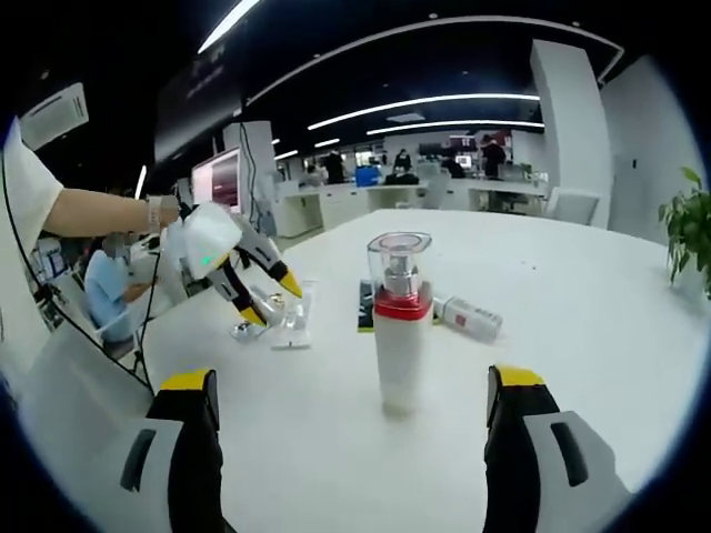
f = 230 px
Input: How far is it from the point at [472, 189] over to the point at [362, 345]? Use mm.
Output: About 2267mm.
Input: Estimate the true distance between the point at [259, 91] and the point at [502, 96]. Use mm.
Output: About 4424mm.
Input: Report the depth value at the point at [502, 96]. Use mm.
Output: About 2842mm.
